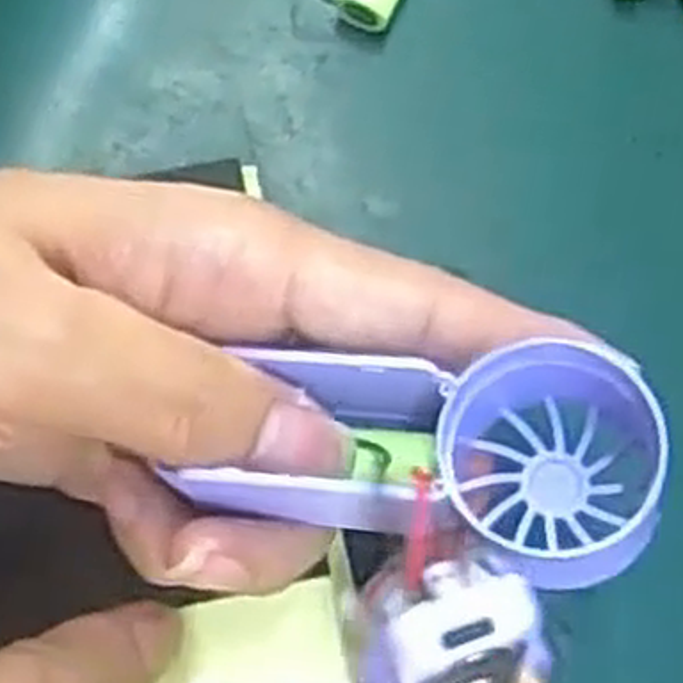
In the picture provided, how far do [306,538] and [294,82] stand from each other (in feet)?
0.41

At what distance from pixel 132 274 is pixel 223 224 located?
19 mm

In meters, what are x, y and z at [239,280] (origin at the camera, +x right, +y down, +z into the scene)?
(-0.019, -0.012, 0.251)

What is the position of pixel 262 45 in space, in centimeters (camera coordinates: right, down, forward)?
(-2.0, -7.7, 34.1)

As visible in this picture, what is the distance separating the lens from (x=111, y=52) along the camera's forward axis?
1.102 feet

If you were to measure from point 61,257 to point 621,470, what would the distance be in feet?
0.38

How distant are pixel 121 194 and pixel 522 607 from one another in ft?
0.33

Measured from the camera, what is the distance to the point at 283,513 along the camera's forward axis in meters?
0.27

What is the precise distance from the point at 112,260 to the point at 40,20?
12.0cm

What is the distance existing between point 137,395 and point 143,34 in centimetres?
13.5

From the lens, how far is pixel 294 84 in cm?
33.8

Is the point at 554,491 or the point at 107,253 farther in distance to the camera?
the point at 554,491

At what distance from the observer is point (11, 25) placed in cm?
33.5

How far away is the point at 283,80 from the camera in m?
0.34

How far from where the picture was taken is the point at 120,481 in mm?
272

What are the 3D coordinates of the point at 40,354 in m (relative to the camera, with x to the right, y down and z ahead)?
(-0.051, 0.002, 0.224)

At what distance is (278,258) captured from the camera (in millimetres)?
251

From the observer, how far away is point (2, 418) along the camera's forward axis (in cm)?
23.0

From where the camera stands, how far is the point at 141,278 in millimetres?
246
